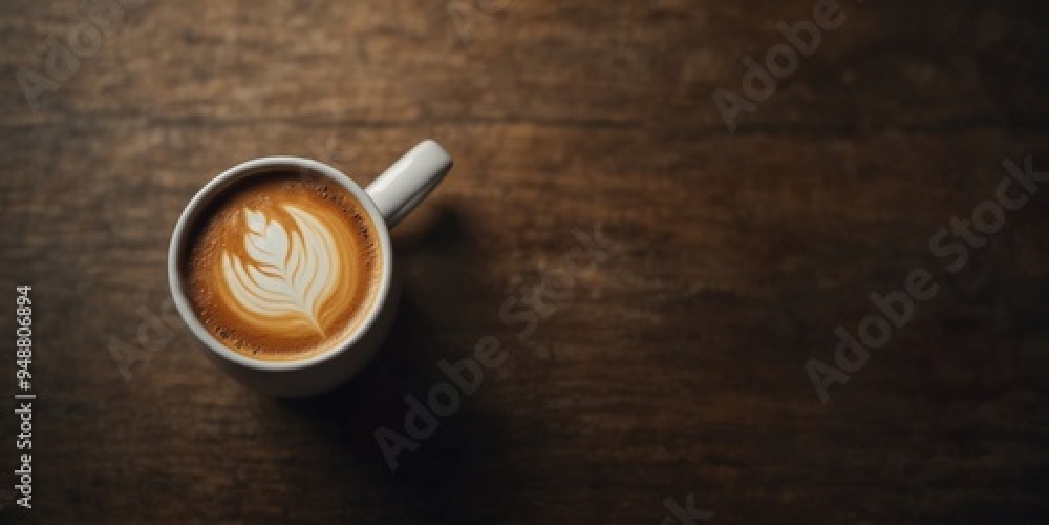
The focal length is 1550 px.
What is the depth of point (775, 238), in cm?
64.7
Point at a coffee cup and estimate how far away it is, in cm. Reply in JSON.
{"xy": [294, 267], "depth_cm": 58.6}
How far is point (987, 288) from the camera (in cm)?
64.5
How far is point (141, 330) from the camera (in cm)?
63.9
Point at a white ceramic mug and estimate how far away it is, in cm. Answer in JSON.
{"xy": [380, 309], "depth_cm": 57.5}
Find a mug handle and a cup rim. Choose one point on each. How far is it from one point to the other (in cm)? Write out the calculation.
Mug handle: at (410, 181), depth ~ 60.0 cm
Cup rim: at (221, 190), depth ~ 58.9 cm
Gap across the image ~ 7.1 cm
Depth gap = 60.0 - 58.9 = 1.1 cm
Total distance = sqrt(gap across the image**2 + depth gap**2) = sqrt(7.1**2 + 1.1**2) = 7.2 cm
